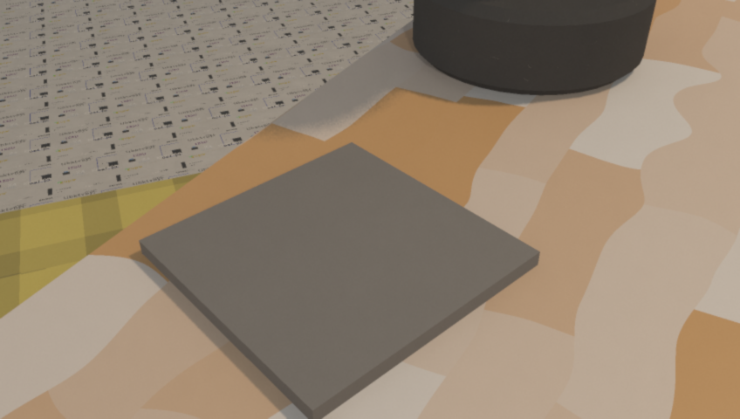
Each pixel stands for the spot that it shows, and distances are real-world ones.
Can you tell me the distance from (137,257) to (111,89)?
207.2 cm

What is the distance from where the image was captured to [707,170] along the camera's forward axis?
0.803 ft

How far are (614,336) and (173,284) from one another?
4.70 inches

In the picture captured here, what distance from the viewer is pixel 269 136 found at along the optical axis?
0.266 metres

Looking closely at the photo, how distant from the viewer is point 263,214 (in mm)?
219

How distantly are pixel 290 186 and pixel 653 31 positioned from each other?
8.26 inches

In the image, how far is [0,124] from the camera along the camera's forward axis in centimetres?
196.3

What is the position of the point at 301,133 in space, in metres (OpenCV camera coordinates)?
(-0.026, -0.028, 0.267)

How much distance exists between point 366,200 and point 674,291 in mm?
92

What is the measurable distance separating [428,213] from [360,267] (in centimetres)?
3.2

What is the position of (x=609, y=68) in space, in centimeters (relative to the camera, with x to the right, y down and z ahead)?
(9.5, -5.6, 28.6)

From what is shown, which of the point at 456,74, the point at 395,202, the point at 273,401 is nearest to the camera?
the point at 273,401

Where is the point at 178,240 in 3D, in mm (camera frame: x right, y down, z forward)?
(-56, 9, 209)

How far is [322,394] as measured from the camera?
163 mm

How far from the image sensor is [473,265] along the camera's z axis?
0.651 feet

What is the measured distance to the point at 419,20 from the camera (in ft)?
1.008

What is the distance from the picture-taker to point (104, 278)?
0.203 metres

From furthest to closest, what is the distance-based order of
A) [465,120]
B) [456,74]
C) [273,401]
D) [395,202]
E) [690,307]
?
[456,74]
[465,120]
[395,202]
[690,307]
[273,401]

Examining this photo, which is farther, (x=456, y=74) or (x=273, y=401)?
(x=456, y=74)

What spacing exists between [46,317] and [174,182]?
69mm

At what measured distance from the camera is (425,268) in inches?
7.79

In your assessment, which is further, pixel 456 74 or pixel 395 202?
pixel 456 74

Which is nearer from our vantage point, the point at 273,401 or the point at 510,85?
the point at 273,401
